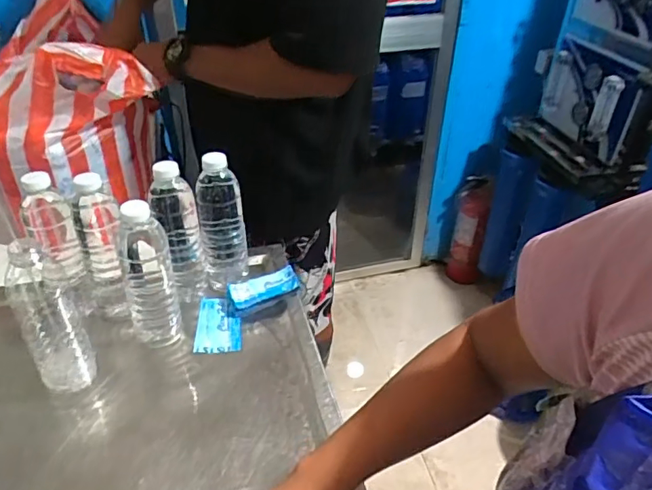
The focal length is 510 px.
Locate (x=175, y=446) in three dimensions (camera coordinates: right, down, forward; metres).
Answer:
(-0.168, 0.226, 0.571)

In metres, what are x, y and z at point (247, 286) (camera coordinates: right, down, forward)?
(-0.117, 0.062, 0.753)

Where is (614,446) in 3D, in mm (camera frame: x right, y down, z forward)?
(121, 84, 214)

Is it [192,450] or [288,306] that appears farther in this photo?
[288,306]

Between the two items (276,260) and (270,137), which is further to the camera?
(270,137)

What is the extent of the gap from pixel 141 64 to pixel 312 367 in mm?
556

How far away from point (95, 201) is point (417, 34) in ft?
4.375

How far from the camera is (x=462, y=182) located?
2.004 meters

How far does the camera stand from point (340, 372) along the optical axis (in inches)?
69.86

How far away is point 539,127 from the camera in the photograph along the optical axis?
1.765 m

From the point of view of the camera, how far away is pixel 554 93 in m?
1.622

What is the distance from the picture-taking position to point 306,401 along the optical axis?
617 millimetres

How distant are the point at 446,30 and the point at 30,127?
1334mm

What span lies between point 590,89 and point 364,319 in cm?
107.0

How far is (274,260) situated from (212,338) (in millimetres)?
176

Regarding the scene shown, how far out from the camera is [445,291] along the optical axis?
209.7 centimetres

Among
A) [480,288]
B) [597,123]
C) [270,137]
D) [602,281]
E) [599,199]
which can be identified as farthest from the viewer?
[480,288]

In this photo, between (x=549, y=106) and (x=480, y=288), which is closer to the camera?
(x=549, y=106)

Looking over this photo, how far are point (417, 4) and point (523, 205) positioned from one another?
855mm

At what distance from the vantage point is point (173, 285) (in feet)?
2.311

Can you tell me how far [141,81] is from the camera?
2.728 feet

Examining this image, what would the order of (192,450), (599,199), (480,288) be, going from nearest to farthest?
(192,450), (599,199), (480,288)

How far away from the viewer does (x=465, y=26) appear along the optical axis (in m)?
1.573
